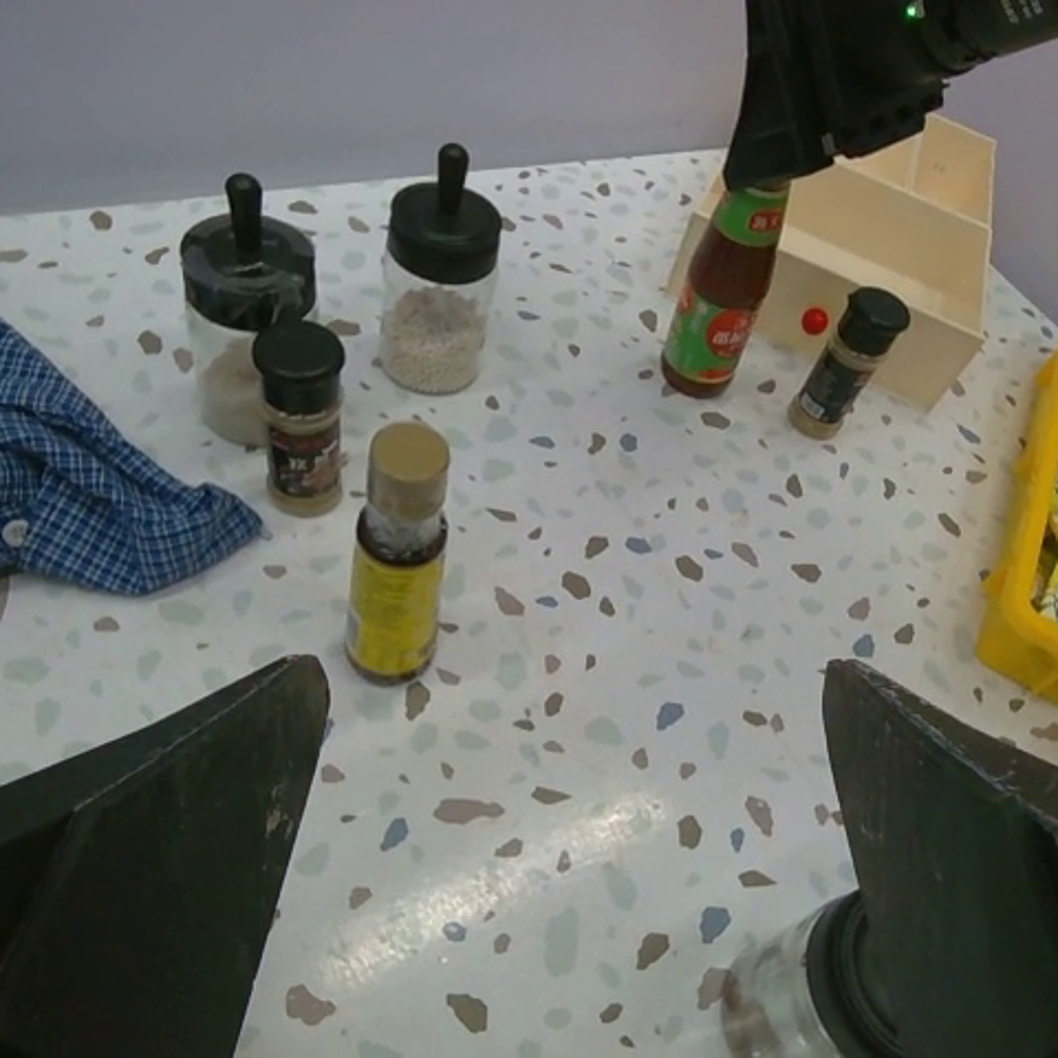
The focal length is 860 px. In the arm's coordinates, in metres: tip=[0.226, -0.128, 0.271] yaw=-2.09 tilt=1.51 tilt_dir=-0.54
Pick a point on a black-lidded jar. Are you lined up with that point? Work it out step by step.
Black-lidded jar: pixel (300, 358)
Spot straight below the gripper: (447, 980)
Error right in the picture ≈ -0.101 m
Error up in the picture ≈ 0.231 m
Picture right, in the arm's axes = (cos(yaw), sin(yaw)) = (cos(-2.09), sin(-2.09)) = (-0.496, -0.868)
Picture up, in the arm's axes = (-sin(yaw), cos(yaw)) = (0.868, -0.496)
Move = error right × picture right + error up × picture up = -0.101 × (-0.496, -0.868) + 0.231 × (0.868, -0.496) = (0.251, -0.027) m
Target = tip + move = (0.226, -0.128) + (0.251, -0.027) = (0.477, -0.155) m
Length of the move = √(0.251² + (-0.027)²) = 0.252 m
Lined up (within 0.02 m)? 0.252 ≥ 0.02, so no
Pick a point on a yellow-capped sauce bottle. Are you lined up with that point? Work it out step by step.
Yellow-capped sauce bottle: pixel (402, 530)
Spot straight below the gripper: (447, 980)
Error right in the picture ≈ -0.042 m
Error up in the picture ≈ 0.132 m
Picture right, in the arm's axes = (cos(yaw), sin(yaw)) = (cos(-2.09), sin(-2.09)) = (-0.496, -0.868)
Picture up, in the arm's axes = (-sin(yaw), cos(yaw)) = (0.868, -0.496)
Move = error right × picture right + error up × picture up = -0.042 × (-0.496, -0.868) + 0.132 × (0.868, -0.496) = (0.135, -0.029) m
Target = tip + move = (0.226, -0.128) + (0.135, -0.029) = (0.361, -0.157) m
Length of the move = √(0.135² + (-0.029)²) = 0.138 m
Lined up (within 0.02 m)? 0.138 ≥ 0.02, so no
